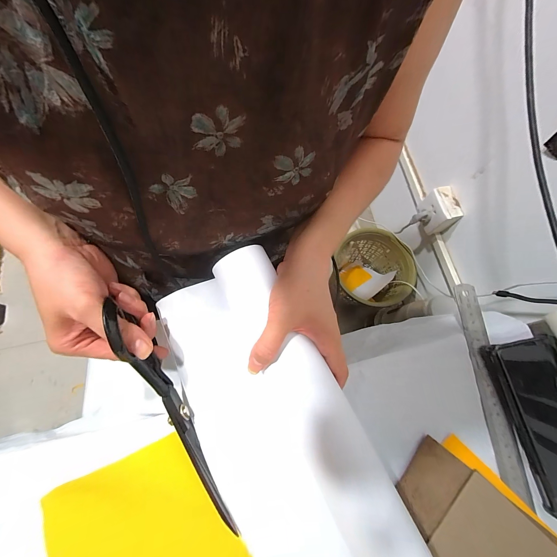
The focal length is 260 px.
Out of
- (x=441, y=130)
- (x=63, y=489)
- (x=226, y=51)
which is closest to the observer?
(x=226, y=51)

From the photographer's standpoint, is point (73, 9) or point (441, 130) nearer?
point (73, 9)

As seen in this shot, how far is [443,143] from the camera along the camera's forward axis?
0.63m

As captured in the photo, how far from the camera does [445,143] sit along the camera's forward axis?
24.65 inches

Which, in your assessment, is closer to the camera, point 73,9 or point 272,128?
point 73,9

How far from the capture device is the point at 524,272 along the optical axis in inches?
18.79

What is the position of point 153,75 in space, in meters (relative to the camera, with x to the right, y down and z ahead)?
(-0.060, -0.098, 0.123)

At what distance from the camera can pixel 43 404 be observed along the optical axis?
92.2 cm

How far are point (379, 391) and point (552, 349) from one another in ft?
0.70

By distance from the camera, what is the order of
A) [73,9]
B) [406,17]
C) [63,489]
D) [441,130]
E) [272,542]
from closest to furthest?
[73,9], [406,17], [272,542], [63,489], [441,130]

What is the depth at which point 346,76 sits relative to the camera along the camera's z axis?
171 mm

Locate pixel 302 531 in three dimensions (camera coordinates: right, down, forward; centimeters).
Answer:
(2.1, 22.6, 23.0)

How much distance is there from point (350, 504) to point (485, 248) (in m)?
0.60

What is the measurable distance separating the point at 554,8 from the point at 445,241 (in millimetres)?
426

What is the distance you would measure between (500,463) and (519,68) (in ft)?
2.06

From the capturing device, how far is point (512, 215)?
49.8 centimetres

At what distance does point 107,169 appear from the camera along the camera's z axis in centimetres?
16.7

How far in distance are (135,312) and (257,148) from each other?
0.18 m

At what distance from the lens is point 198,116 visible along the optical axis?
156 mm

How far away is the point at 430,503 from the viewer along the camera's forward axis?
0.837 ft

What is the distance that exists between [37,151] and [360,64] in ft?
0.67

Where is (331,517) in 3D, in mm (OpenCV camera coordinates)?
(46, 208, 223)

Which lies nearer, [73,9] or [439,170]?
[73,9]
